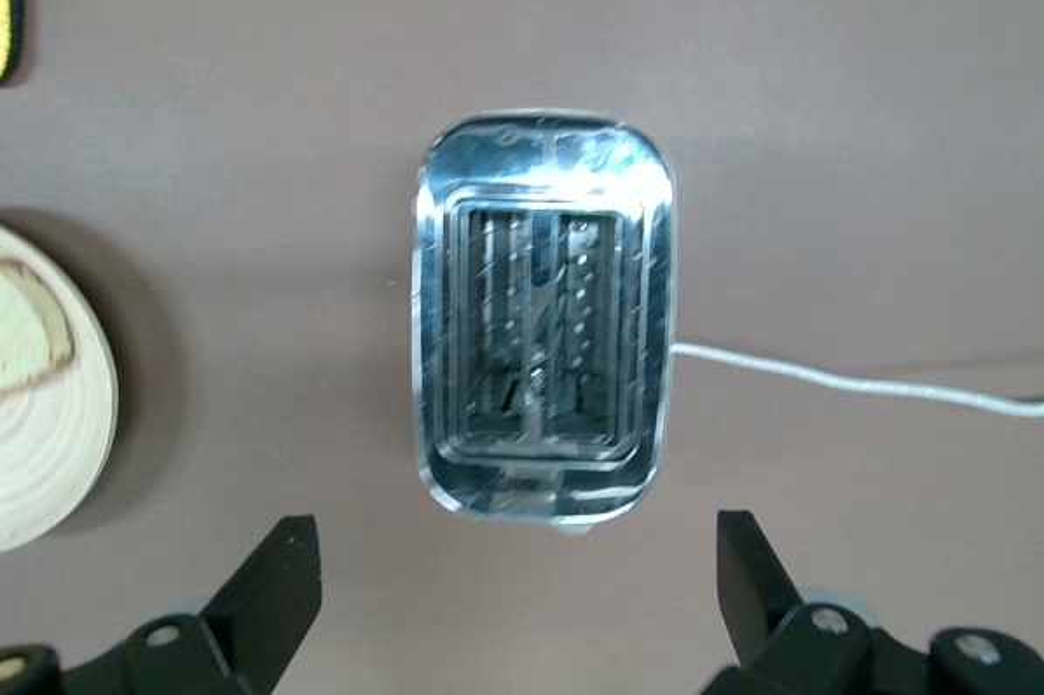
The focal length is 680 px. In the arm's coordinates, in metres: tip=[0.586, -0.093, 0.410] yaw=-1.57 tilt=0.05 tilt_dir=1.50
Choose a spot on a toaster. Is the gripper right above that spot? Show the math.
Toaster: at (545, 315)
Spot straight below the gripper: (562, 331)
Gap right in the image ≈ -0.010 m
Gap up in the image ≈ 0.011 m
Image right, in the arm's axes = (cos(yaw), sin(yaw)) = (cos(-1.57), sin(-1.57)) = (0.001, -1.000)
Image up, in the arm's axes = (-sin(yaw), cos(yaw)) = (1.000, 0.001)
Move = gap right × image right + gap up × image up = -0.010 × (0.001, -1.000) + 0.011 × (1.000, 0.001) = (0.011, 0.010) m
New position = tip + move = (0.586, -0.093) + (0.011, 0.010) = (0.597, -0.083) m
Distance to move = √(0.011² + 0.010²) = 0.015 m
Lined up (within 0.02 m)? 0.015 < 0.02, so yes
